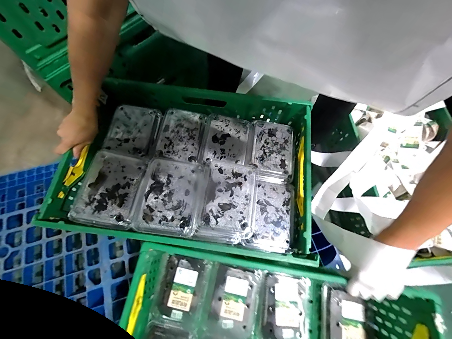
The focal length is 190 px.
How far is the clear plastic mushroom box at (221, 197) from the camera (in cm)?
44.5
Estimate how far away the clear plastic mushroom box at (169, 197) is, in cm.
43.9
